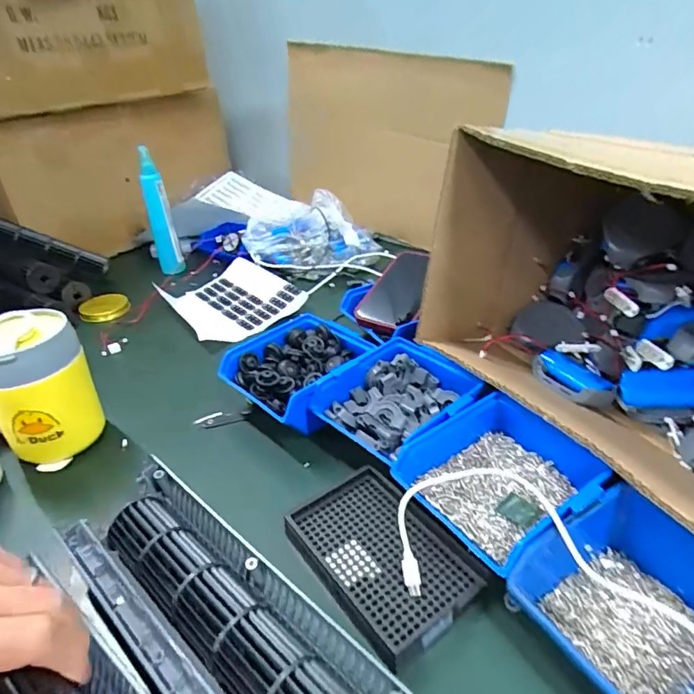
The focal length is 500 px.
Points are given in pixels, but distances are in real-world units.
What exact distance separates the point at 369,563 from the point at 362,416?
0.15 m

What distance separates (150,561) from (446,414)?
0.828ft

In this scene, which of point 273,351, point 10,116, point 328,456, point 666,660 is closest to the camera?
point 666,660

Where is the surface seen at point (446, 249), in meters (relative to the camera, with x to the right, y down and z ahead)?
(0.110, -0.107, 0.545)

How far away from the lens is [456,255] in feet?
1.82

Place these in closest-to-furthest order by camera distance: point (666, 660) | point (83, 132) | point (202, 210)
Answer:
point (666, 660)
point (83, 132)
point (202, 210)

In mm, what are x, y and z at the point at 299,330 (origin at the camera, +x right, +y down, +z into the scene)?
(-53, -19, 565)

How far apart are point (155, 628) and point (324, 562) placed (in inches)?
4.78

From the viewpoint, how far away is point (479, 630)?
0.34 meters

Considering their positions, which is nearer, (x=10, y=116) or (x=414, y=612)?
(x=414, y=612)

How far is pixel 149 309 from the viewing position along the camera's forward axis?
2.397 ft

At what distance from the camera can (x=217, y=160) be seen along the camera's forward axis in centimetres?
108.8

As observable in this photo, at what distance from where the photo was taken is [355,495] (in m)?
0.42

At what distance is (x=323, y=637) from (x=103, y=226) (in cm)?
83.7

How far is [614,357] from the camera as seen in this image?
513 mm

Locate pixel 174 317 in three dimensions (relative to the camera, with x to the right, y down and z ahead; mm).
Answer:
(-244, -42, 704)

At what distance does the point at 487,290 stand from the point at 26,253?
753 millimetres

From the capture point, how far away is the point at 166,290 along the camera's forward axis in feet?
2.71

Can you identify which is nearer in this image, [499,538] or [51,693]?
[51,693]

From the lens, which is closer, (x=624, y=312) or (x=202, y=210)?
(x=624, y=312)

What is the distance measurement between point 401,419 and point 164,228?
0.62 meters

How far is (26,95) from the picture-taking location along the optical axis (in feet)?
2.14

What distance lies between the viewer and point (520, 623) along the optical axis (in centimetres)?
33.8
